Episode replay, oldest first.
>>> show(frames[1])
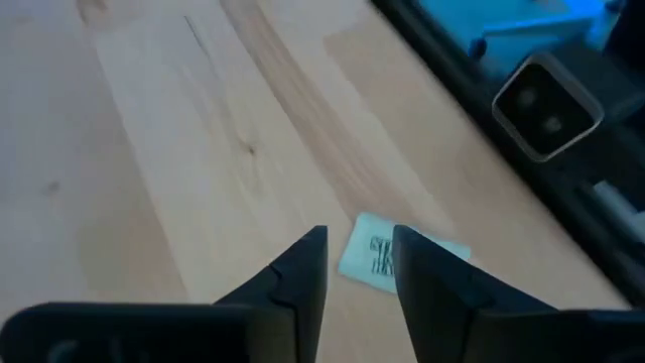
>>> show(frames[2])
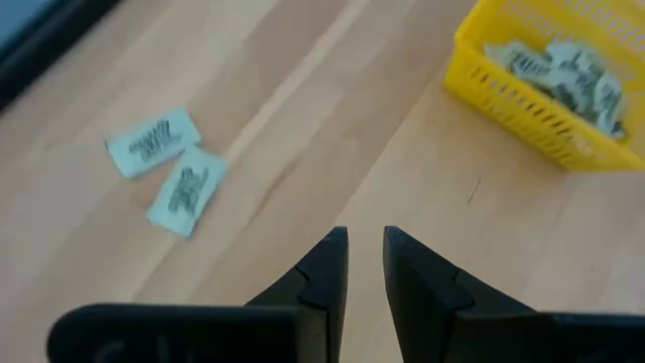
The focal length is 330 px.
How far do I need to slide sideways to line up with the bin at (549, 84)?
Close to 0.157 meters to the right.

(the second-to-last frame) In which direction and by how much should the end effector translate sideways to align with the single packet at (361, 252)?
Maybe 0.009 meters to the right.

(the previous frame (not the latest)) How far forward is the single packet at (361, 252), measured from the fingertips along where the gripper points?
Approximately 0.056 meters.

